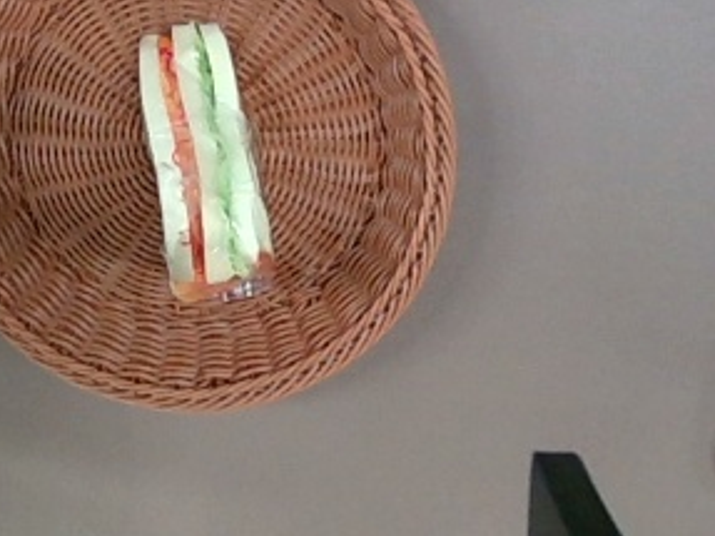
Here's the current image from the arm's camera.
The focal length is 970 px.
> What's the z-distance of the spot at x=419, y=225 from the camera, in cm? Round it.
About 52 cm
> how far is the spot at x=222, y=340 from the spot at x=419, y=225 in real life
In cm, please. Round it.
About 14 cm
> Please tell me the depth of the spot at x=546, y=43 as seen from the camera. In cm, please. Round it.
About 54 cm
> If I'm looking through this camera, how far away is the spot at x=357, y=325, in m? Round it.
About 0.54 m
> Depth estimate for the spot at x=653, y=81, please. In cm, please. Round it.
About 55 cm
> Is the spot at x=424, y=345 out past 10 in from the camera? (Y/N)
Y
